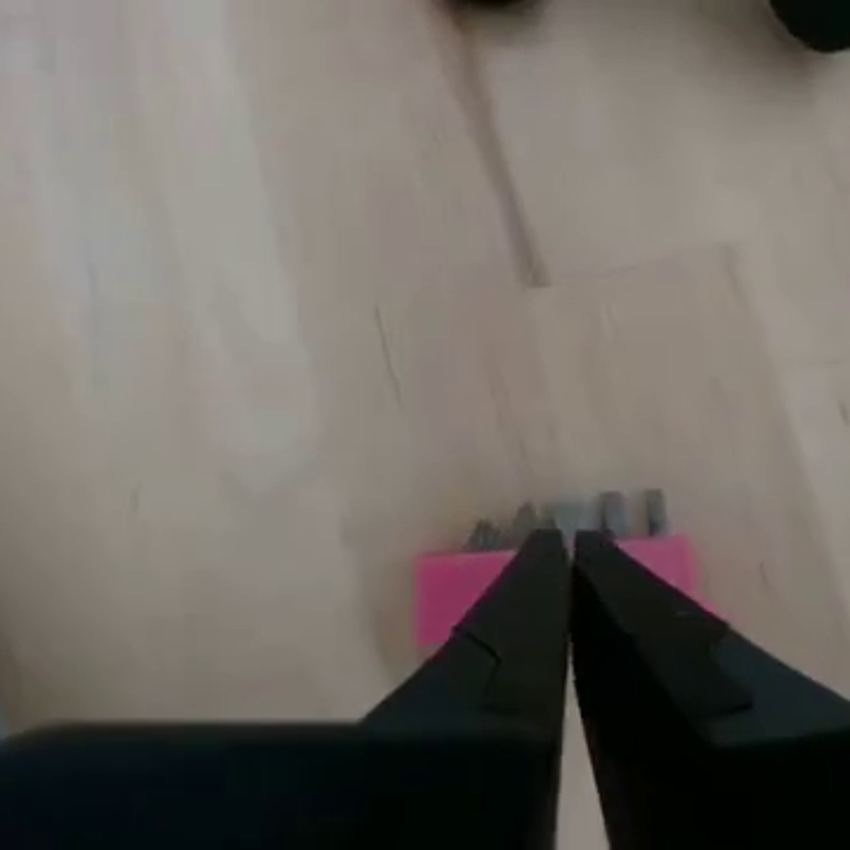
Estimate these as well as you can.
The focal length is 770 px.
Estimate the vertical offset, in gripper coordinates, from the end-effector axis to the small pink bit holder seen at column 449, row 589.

2.0 cm down

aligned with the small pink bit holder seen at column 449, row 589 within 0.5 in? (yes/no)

No

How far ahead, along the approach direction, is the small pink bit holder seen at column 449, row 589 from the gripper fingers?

2.4 cm

